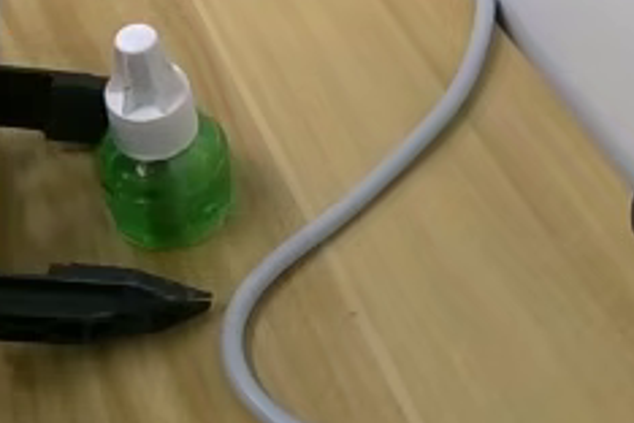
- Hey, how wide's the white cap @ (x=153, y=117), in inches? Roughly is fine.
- Roughly 1 inch.
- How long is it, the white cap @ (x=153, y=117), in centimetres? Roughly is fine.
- Roughly 4 centimetres.
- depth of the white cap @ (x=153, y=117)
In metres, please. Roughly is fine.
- Roughly 0.34 metres.
